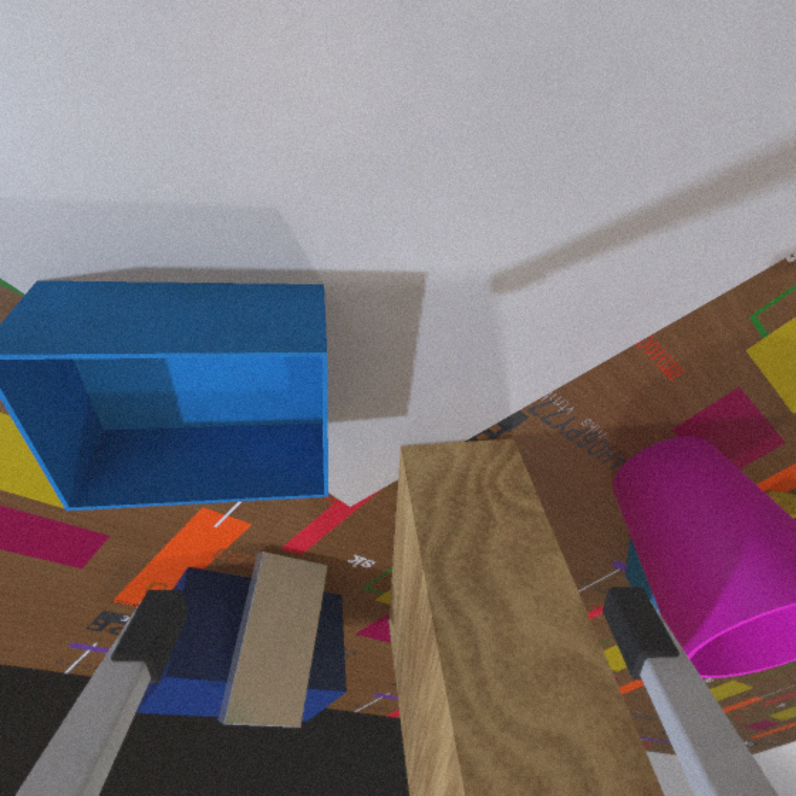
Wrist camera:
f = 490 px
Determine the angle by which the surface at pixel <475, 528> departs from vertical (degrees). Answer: 0 degrees
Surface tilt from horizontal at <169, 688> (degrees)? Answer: 1 degree
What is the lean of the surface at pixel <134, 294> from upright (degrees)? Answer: 0 degrees
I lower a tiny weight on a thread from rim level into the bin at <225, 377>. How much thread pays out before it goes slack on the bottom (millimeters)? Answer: 40 millimeters
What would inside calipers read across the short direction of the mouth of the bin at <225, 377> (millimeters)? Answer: 68 millimeters
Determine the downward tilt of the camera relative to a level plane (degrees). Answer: 48 degrees
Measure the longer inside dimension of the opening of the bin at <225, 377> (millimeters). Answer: 93 millimeters
